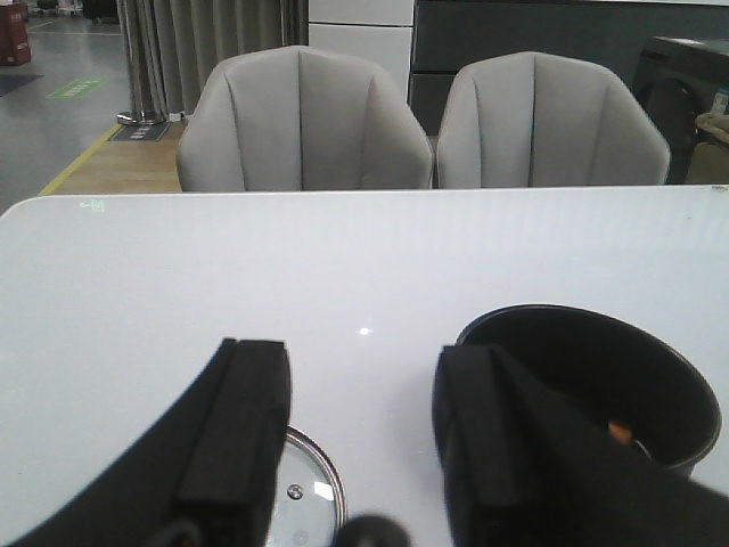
- Camera distance of the surface at (245,120)? I need it in cm.
- 109.7 cm
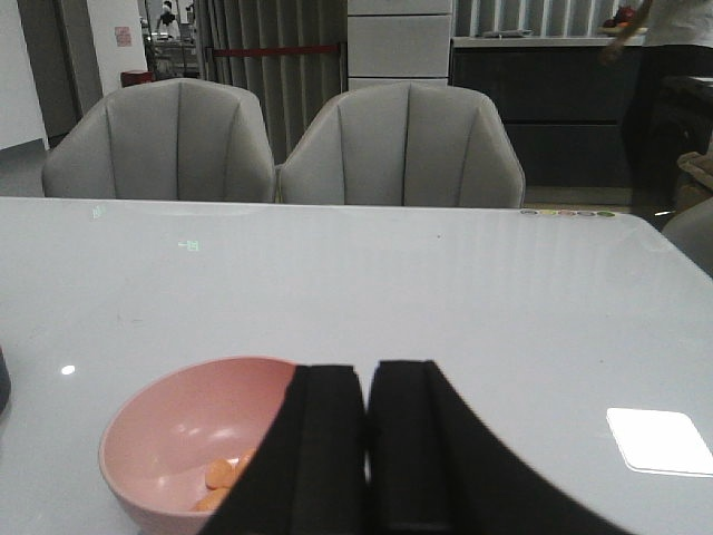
- Camera distance of the surface at (431,219)? I need it in cm.
- 82.9 cm
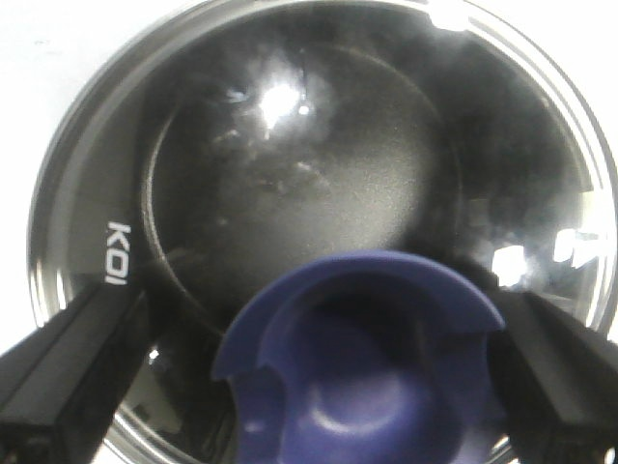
- Camera distance of the surface at (36,150)? I need it in cm.
- 20.7 cm
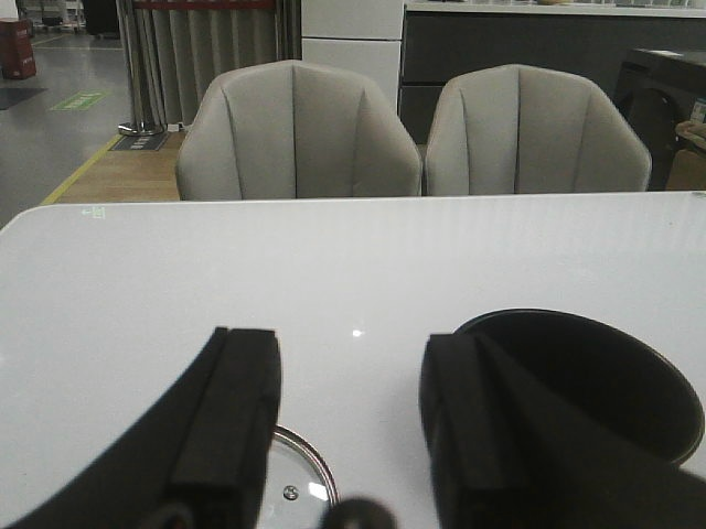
- Camera distance of the surface at (428,481)? I need it in cm.
- 40.6 cm
